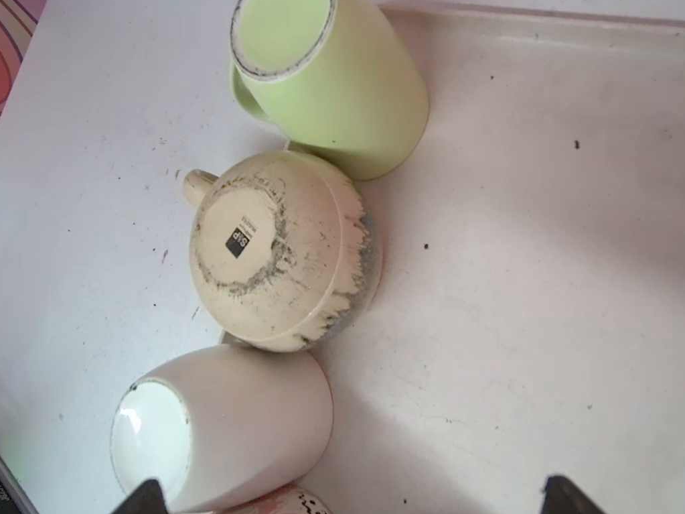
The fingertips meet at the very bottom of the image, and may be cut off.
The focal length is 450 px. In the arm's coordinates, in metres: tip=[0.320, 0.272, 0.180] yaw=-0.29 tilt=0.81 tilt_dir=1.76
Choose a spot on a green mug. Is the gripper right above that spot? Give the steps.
Green mug: at (325, 75)
Where the gripper would land: (477, 414)
Gap right in the image ≈ -0.038 m
Gap up in the image ≈ 0.142 m
Image right, in the arm's axes = (cos(yaw), sin(yaw)) = (cos(-0.29), sin(-0.29)) = (0.958, -0.286)
Image up, in the arm's axes = (-sin(yaw), cos(yaw)) = (0.286, 0.958)
Move = gap right × image right + gap up × image up = -0.038 × (0.958, -0.286) + 0.142 × (0.286, 0.958) = (0.004, 0.147) m
New position = tip + move = (0.320, 0.272) + (0.004, 0.147) = (0.324, 0.419) m
Length of the move = √(0.004² + 0.147²) = 0.147 m
Lined up (within 0.02 m)? 0.147 ≥ 0.02, so no
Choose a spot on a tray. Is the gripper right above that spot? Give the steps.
Tray: at (593, 209)
Where the gripper would land: (477, 414)
Gap right in the image ≈ 0.066 m
Gap up in the image ≈ 0.096 m
Image right, in the arm's axes = (cos(yaw), sin(yaw)) = (cos(-0.29), sin(-0.29)) = (0.958, -0.286)
Image up, in the arm's axes = (-sin(yaw), cos(yaw)) = (0.286, 0.958)
Move = gap right × image right + gap up × image up = 0.066 × (0.958, -0.286) + 0.096 × (0.286, 0.958) = (0.091, 0.073) m
New position = tip + move = (0.320, 0.272) + (0.091, 0.073) = (0.411, 0.345) m
Length of the move = √(0.091² + 0.073²) = 0.117 m
Lined up (within 0.02 m)? 0.117 ≥ 0.02, so no
